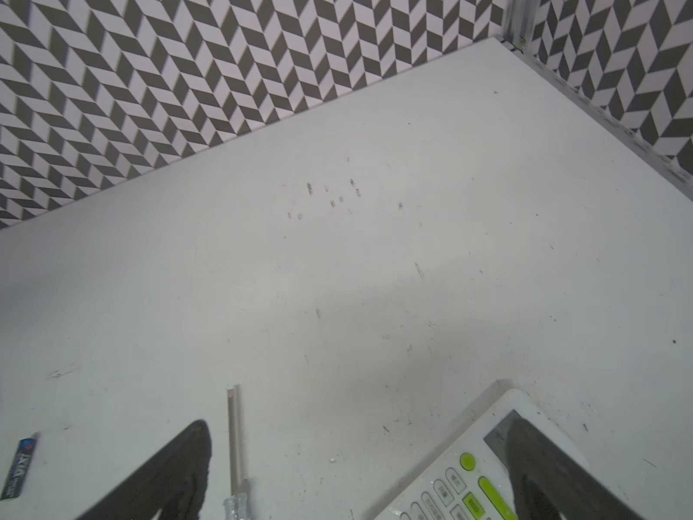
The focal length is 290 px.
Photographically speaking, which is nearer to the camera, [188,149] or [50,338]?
[50,338]

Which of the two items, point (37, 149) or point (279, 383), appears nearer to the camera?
point (279, 383)

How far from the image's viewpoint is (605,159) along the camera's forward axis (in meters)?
0.27

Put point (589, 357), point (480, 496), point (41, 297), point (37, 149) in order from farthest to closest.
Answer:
point (37, 149)
point (41, 297)
point (589, 357)
point (480, 496)

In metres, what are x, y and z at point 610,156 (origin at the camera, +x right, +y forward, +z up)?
(0.240, 0.266, 0.088)

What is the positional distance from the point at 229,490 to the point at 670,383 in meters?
0.29

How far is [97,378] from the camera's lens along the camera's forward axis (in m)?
0.28

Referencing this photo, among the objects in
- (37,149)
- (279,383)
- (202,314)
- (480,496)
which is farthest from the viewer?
(37,149)

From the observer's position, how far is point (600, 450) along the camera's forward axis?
0.16 metres

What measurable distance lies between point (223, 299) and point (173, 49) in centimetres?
30.9

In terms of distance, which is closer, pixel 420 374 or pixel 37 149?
pixel 420 374

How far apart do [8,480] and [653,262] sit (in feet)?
1.77

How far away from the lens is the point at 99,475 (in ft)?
0.75

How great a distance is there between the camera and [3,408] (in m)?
0.29

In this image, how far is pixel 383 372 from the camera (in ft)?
0.70

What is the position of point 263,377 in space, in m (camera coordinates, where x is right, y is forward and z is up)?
(-0.068, 0.237, -0.092)

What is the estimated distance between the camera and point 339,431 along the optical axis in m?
0.20

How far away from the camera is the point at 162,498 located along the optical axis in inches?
2.73

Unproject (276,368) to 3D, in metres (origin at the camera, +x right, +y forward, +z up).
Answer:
(-0.058, 0.238, -0.086)

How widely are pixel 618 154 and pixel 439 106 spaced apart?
187mm

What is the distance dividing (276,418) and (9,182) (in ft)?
1.75

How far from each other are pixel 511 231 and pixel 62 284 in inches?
20.77

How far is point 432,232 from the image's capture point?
271 millimetres
